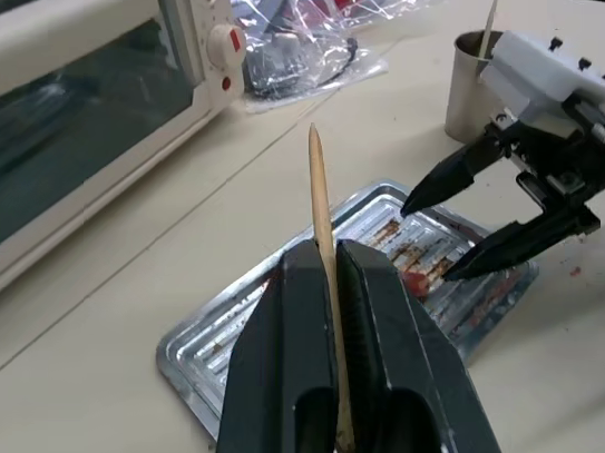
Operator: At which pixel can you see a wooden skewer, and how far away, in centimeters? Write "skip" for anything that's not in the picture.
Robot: (x=320, y=197), 11.8cm
